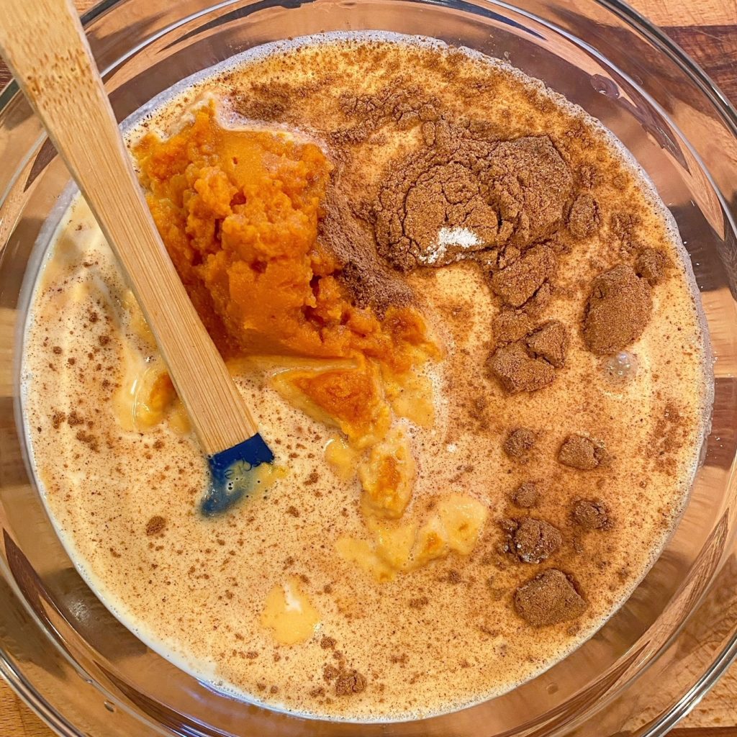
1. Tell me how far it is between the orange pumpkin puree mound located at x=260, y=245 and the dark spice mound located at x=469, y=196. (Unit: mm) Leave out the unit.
67
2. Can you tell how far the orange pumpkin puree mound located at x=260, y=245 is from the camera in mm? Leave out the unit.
237
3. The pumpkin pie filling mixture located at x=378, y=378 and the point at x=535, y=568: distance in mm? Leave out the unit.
73
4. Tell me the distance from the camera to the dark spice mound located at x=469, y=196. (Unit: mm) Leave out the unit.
267
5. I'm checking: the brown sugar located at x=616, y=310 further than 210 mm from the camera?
yep
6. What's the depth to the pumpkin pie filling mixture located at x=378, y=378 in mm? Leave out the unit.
269
